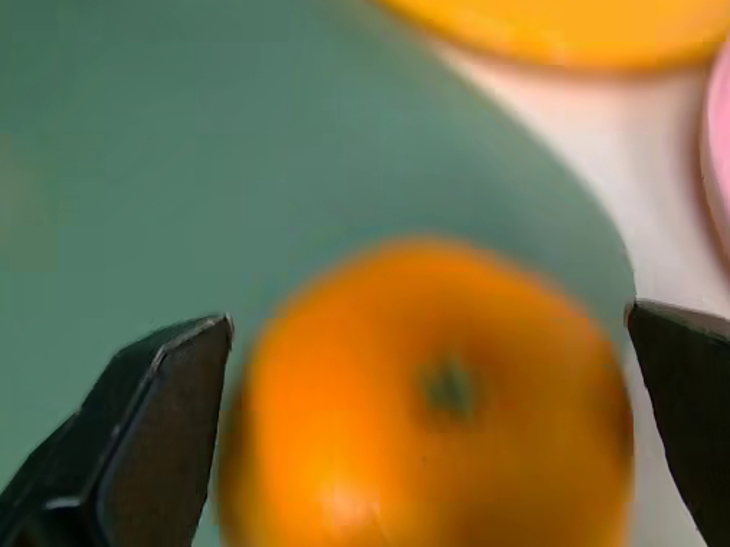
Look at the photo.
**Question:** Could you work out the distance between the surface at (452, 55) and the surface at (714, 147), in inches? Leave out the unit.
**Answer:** 4.1

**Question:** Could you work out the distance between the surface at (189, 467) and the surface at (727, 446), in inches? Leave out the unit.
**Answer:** 2.8

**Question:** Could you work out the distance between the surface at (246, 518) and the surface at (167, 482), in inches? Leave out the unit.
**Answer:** 0.7

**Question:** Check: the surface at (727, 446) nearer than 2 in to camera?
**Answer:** no

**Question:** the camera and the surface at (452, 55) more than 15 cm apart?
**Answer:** yes

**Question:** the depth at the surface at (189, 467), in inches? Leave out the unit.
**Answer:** 3.0

